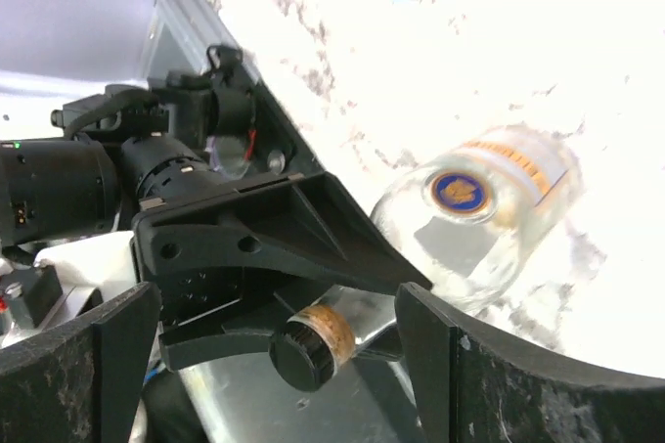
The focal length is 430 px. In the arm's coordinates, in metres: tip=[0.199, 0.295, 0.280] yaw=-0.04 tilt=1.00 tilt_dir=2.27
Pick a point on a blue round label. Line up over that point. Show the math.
Blue round label: pixel (460, 191)
Going straight down, the gripper lands at: (377, 260)
Error right in the image ≈ 0.008 m
Error up in the image ≈ 0.027 m
Image right, in the arm's axes = (cos(yaw), sin(yaw)) = (cos(-0.04), sin(-0.04)) = (0.999, -0.040)
Image up, in the arm's axes = (-sin(yaw), cos(yaw)) = (0.040, 0.999)
Move = error right * image right + error up * image up = 0.008 * (0.999, -0.040) + 0.027 * (0.040, 0.999) = (0.009, 0.027) m
Target = tip + move = (0.199, 0.295) + (0.009, 0.027) = (0.208, 0.322) m
Length of the move = sqrt(0.009^2 + 0.027^2) = 0.028 m
Lined up before moving (within 0.02 m)? 0.028 >= 0.02, so no
